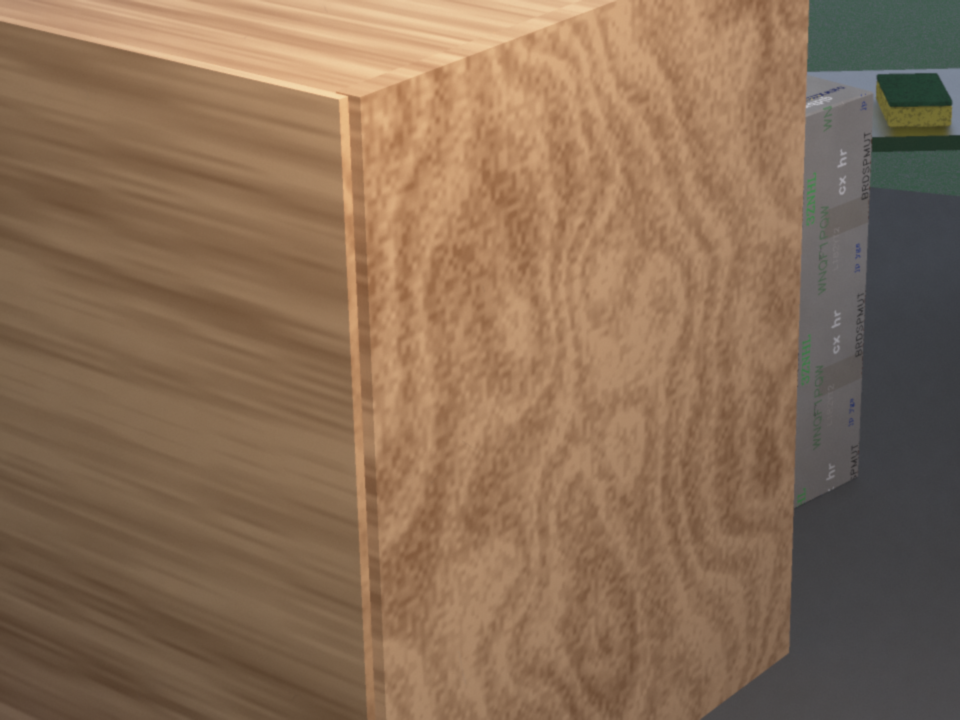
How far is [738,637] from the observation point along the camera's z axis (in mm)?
897

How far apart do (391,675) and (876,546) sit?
0.32m

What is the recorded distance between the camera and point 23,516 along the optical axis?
0.82 m

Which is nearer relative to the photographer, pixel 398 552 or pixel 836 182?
pixel 398 552

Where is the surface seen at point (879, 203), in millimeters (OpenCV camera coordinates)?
(215, -84, 1366)

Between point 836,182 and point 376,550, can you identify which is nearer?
point 376,550

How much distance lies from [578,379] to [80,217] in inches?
6.22

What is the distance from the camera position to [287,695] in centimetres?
76.0

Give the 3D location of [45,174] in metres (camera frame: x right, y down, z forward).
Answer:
(-0.129, -0.055, 0.752)

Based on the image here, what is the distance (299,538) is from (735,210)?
0.19 metres

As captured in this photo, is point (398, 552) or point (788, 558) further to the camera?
point (788, 558)

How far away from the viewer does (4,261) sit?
0.78 metres

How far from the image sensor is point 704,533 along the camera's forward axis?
2.824 ft

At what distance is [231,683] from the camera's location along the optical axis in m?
0.78

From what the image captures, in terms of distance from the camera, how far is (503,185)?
72.4cm

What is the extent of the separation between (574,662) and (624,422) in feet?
0.26

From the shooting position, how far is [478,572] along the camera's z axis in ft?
2.49

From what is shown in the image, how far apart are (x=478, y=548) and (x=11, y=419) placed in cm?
15.9

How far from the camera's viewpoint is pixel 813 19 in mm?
3921

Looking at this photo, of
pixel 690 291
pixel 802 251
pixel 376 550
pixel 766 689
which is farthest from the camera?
pixel 802 251

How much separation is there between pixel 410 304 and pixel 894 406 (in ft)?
1.54

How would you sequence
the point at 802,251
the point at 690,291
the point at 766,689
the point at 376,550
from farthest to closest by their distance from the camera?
the point at 802,251 → the point at 766,689 → the point at 690,291 → the point at 376,550

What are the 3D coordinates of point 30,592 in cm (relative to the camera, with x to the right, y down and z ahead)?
(-14.6, 7.6, 82.7)
